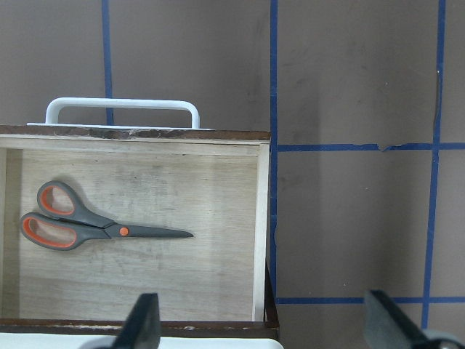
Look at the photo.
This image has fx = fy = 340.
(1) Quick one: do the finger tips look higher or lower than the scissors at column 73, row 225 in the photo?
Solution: Lower
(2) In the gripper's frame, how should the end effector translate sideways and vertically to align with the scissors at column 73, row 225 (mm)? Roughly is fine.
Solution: Left by 202 mm, then down by 23 mm
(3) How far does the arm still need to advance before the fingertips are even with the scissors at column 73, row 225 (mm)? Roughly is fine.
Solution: 236 mm
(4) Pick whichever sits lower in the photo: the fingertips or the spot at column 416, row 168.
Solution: The fingertips
